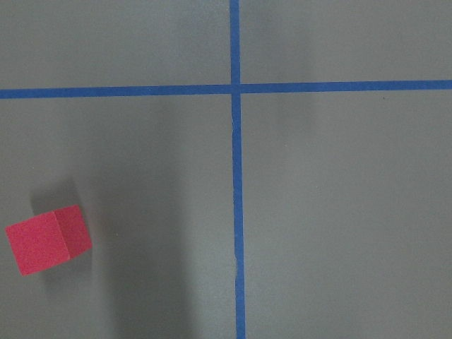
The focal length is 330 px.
Question: narrower than 0.9 inches, the small matte red cube seen at (x=54, y=236)? Return a boolean.
Answer: False

Question: If I'm looking through this camera, how far away is the small matte red cube seen at (x=54, y=236)? Roughly is fine.
Answer: Approximately 12 inches

Question: Please report the distance between the lens and the blue tape grid seen at (x=236, y=88). Roughly is fine.
Answer: Approximately 14 inches

